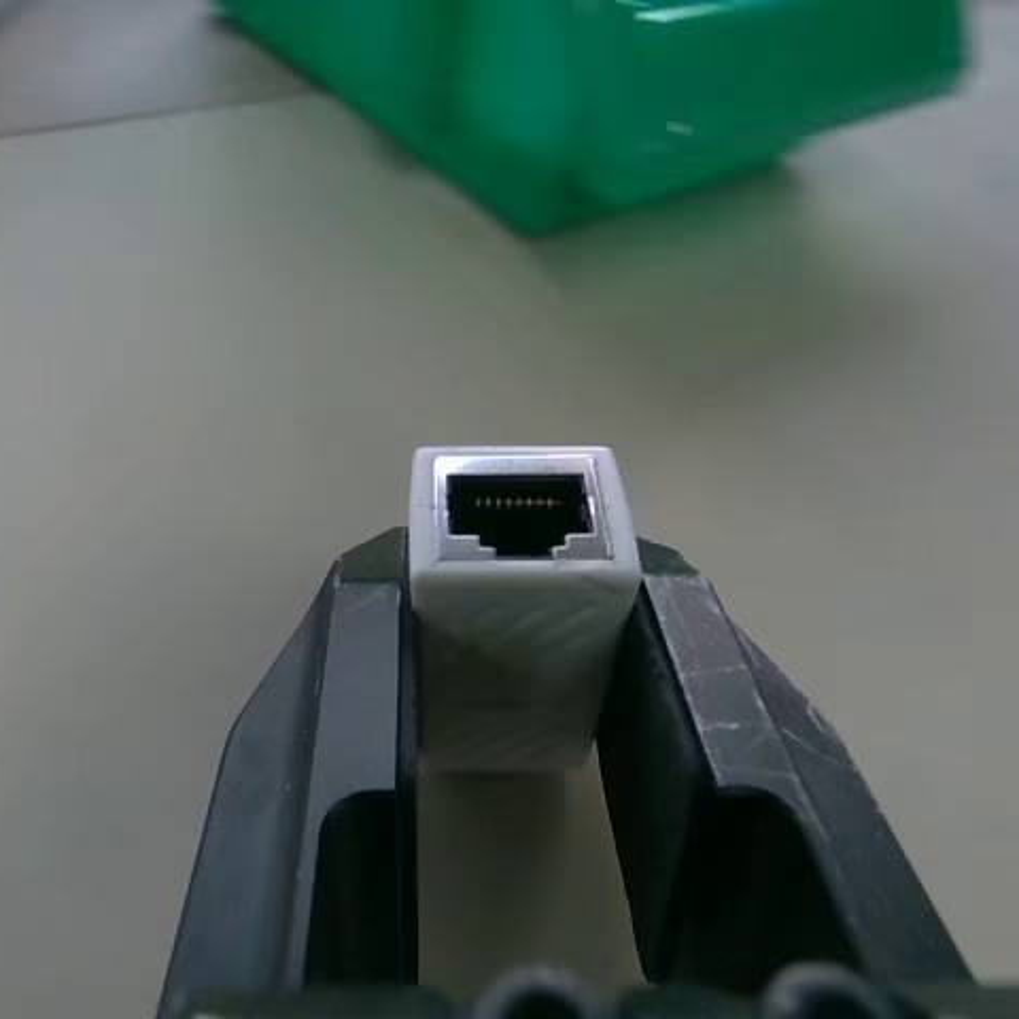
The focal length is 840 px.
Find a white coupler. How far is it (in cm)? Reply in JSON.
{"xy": [514, 563], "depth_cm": 7.4}
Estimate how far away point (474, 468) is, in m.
0.081
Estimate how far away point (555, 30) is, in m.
0.147
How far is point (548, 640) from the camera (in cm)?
7.7
